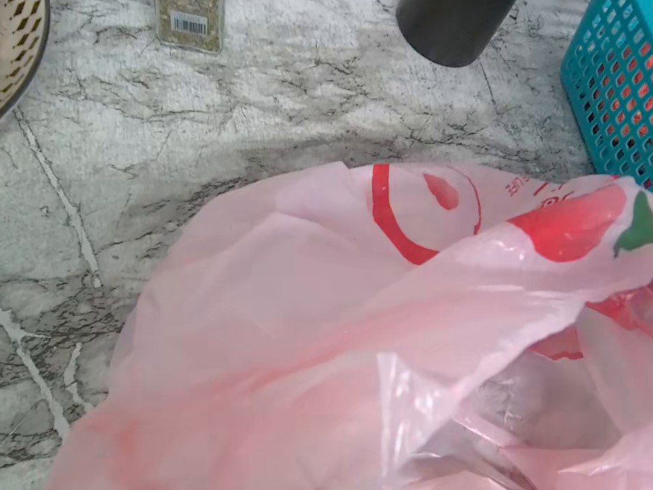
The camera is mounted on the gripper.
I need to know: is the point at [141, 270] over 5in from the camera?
yep
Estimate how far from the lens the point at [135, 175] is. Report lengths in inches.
Somewhere near 10.6in.
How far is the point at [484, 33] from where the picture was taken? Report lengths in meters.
I'd say 0.352m.
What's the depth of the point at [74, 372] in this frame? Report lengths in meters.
The point at [74, 372] sits about 0.223m away.
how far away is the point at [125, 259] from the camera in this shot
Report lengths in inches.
9.8in, roughly.
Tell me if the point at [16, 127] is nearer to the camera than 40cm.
yep
